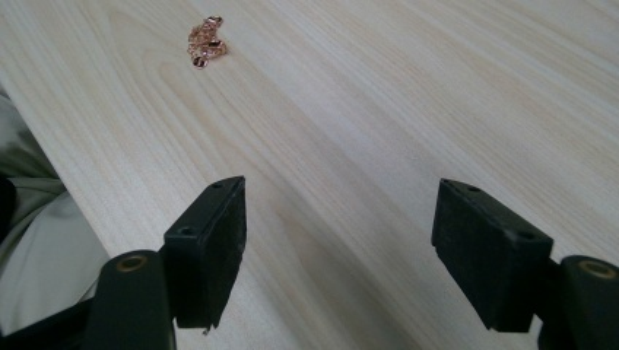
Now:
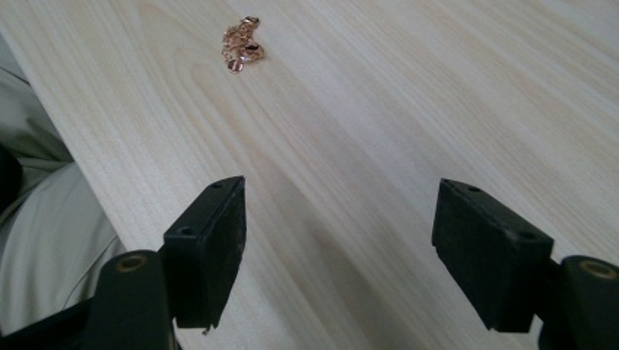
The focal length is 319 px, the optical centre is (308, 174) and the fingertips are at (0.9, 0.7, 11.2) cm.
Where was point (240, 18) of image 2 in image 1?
[203, 18]
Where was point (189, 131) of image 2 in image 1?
[157, 125]
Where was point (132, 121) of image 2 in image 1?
[103, 120]
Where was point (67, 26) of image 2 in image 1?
[41, 37]
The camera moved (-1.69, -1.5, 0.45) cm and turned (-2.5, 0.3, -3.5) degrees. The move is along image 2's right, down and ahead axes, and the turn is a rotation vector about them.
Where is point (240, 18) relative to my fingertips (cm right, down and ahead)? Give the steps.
Match in image 1: (203, 18)
Lens distortion: small
Corrected for the turn = (203, 18) rotated by (2.5, -0.3, 3.5) degrees = (209, -6)
Shift in x = 209 - 240 = -31 px
Pixels from centre = 209 - 308 = -99 px
Depth = (focal length * move right - pixels from centre * move ahead) / shift = (319 * (-1.69) - (-99) * 0.45) / (-31) = (-539.11 - (-44.55)) / (-31) = -494.56 / (-31) = 16.0 cm
Right of the camera = (x - centre x) * depth / focal length = (240 - 308) * 16.0 / 319 = -3.4 cm
Down from the camera = (y - centre y) * depth / focal length = (18 - 174) * 16.0 / 319 = -7.8 cm
Offset = (right, down, depth) - fingertips = (-3.4, -7.8, 16.0) - (0.9, 0.7, 11.2) = (-4.3, -8.5, 4.8) cm
Between the fingers? no
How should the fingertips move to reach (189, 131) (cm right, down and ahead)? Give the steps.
Match in image 1: (157, 125)
Lens distortion: small
Corrected for the turn = (157, 125) rotated by (2.5, -0.3, 3.5) degrees = (157, 101)
Shift in x = 157 - 189 = -32 px
Pixels from centre = 157 - 308 = -151 px
Depth = (focal length * move right - pixels from centre * move ahead) / shift = (319 * (-1.69) - (-151) * 0.45) / (-32) = (-539.11 - (-67.95)) / (-32) = -471.16 / (-32) = 14.7 cm
Right of the camera = (x - centre x) * depth / focal length = (189 - 308) * 14.7 / 319 = -5.5 cm
Down from the camera = (y - centre y) * depth / focal length = (131 - 174) * 14.7 / 319 = -2.0 cm
Offset = (right, down, depth) - fingertips = (-5.5, -2.0, 14.7) - (0.9, 0.7, 11.2) = (-6.4, -2.7, 3.5) cm
Between the fingers? no
